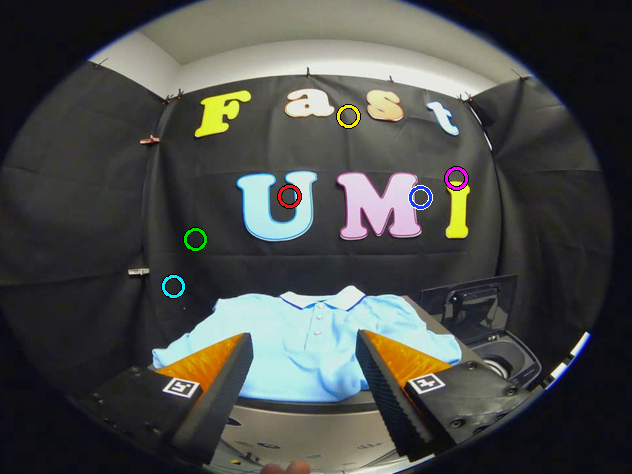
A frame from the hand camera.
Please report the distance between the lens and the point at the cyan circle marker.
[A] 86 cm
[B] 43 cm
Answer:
A
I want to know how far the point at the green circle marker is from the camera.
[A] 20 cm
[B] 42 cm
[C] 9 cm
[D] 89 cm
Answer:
D
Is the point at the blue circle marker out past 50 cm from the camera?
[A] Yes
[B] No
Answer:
A
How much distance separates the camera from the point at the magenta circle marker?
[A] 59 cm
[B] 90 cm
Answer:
B
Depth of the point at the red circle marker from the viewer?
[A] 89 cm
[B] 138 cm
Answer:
A
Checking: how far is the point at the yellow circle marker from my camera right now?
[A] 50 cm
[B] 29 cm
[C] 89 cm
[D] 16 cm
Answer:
C
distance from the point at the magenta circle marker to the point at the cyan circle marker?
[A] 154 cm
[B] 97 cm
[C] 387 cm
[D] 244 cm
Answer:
A
